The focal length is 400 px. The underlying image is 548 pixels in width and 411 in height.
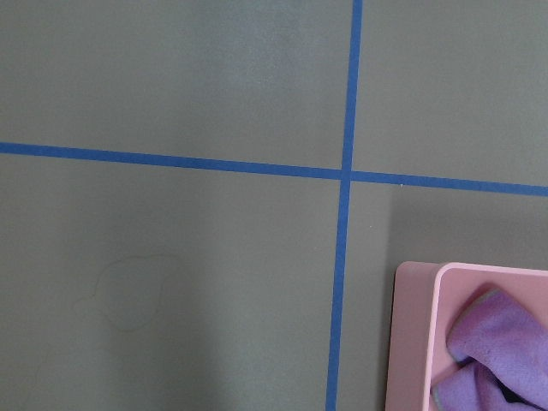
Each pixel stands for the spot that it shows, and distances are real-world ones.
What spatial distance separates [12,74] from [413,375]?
1.476 feet

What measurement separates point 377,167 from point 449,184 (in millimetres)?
77

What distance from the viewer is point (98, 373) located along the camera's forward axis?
14.55 inches

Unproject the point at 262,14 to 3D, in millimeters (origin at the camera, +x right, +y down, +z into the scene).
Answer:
(-13, -189, 394)

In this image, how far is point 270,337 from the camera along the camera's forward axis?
1.254ft

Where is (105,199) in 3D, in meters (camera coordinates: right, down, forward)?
(-0.161, -0.004, 0.376)

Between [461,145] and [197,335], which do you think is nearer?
[197,335]

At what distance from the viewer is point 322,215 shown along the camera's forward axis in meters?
0.39

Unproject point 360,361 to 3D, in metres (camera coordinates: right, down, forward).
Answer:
(0.083, 0.154, 0.388)

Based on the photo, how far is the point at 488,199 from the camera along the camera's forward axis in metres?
0.40

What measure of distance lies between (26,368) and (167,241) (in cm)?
17.3

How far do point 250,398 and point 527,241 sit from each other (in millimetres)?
320

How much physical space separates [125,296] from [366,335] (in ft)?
0.77

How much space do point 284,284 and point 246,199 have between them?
0.09m

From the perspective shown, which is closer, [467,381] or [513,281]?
[467,381]

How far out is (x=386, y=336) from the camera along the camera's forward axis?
39.1cm

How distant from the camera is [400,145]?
1.308 ft

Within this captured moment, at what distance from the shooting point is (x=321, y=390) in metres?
0.38

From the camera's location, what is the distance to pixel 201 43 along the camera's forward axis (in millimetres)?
389

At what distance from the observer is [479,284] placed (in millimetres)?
399
